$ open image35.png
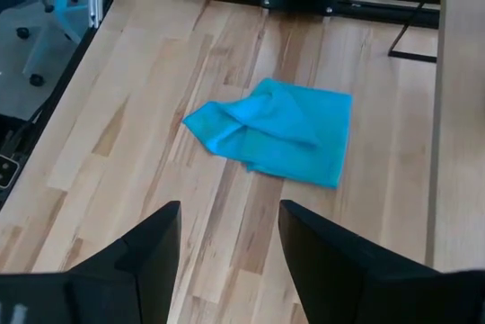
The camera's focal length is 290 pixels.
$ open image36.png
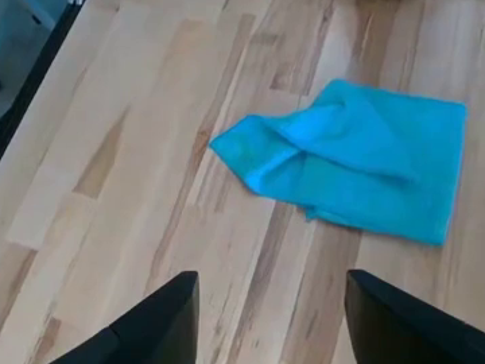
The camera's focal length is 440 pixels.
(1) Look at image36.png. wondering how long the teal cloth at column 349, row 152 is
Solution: Around 23.1 cm.
